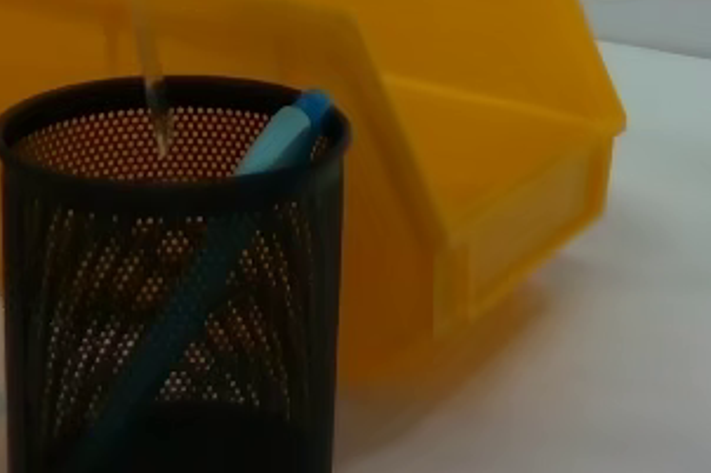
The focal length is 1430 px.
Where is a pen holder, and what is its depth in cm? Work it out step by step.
Location: (173, 438)
Opposite edges: (5, 337), (335, 337)
Span in pixels = 335 − 5 = 330 px
Real span ≈ 7.5 cm
Distance from the camera = focal length × real span / span in pixels = 1430 × 7.5 / 330 = 32.5 cm
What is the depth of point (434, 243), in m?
0.402
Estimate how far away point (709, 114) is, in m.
0.761
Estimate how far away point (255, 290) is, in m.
0.327
